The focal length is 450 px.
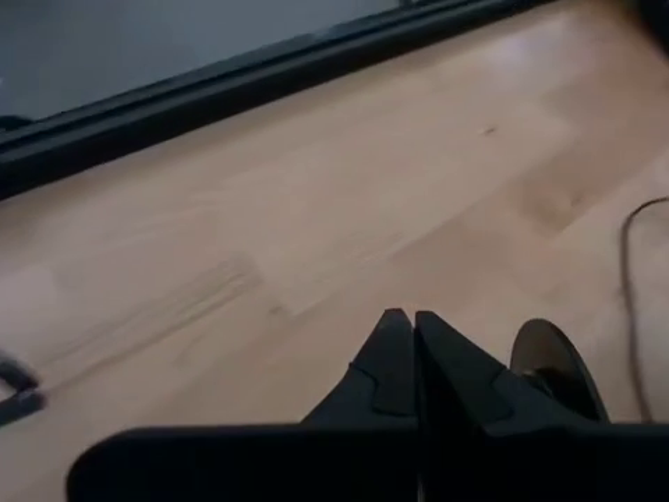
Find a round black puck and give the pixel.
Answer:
(551, 366)

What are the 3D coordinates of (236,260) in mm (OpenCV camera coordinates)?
(-46, 4, 218)

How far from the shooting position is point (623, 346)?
21.2 cm

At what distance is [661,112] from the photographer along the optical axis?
32.3 centimetres

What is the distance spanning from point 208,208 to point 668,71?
1.282ft

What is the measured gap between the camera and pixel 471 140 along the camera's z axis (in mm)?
282

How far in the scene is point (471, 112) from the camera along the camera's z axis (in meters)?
0.298

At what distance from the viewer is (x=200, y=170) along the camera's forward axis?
245mm

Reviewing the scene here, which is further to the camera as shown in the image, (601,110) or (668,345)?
(601,110)

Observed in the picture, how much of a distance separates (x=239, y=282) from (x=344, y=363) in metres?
0.061

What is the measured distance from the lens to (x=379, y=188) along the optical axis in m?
0.252

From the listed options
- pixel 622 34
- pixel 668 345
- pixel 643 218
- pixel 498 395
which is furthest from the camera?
pixel 622 34

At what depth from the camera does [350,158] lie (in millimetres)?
262

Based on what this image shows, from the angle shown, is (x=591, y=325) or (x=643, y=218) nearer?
(x=591, y=325)

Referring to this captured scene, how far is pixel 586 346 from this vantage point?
0.210 meters

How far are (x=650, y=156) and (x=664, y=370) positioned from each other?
0.534ft

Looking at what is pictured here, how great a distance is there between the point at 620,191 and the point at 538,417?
0.890 ft

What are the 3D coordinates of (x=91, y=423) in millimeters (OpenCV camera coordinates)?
(-90, 64, 174)
